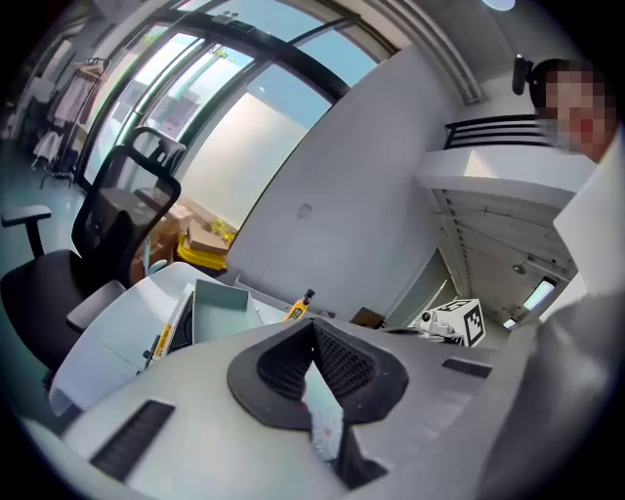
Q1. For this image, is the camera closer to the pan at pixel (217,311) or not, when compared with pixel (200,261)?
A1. Yes

